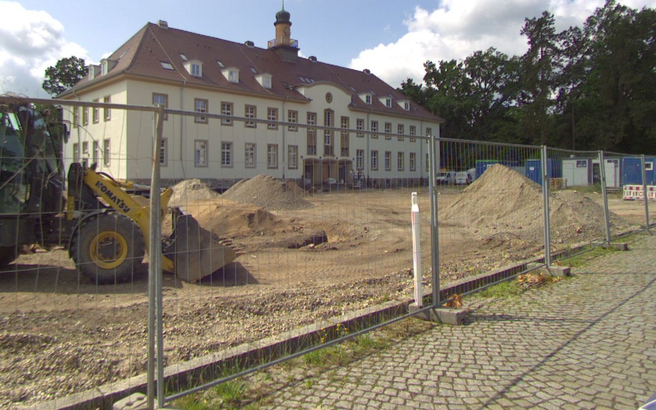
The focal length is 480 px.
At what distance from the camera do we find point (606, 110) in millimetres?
65058

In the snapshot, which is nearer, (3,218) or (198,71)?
(3,218)

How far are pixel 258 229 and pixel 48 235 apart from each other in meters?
8.74

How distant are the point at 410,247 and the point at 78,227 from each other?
7.68m

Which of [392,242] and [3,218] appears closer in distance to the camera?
[3,218]

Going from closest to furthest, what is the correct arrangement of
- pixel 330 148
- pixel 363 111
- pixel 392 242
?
1. pixel 392 242
2. pixel 330 148
3. pixel 363 111

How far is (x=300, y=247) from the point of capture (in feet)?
39.1

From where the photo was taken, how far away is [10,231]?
6.19 metres

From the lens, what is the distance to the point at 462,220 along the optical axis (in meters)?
19.6

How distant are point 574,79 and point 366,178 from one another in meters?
33.8

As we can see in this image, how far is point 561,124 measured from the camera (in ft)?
222

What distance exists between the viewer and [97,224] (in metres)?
6.34

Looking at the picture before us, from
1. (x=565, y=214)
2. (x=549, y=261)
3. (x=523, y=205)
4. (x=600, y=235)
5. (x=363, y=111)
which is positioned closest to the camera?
(x=549, y=261)

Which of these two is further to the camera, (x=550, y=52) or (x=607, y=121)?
(x=550, y=52)

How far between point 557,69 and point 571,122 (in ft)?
23.6

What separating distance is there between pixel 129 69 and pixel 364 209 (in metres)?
23.2

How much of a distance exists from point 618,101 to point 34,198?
7199 centimetres

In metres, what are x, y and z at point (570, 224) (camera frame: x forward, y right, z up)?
(13.91, 6.44, -0.46)

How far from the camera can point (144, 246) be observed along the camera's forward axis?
6.56 metres

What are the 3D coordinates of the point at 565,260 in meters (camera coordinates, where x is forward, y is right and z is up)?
(8.56, 3.86, -0.86)

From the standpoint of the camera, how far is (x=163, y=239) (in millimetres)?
7504

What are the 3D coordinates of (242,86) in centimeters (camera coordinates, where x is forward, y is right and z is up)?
(4573, -837, 1110)

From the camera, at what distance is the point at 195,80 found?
41.7 metres
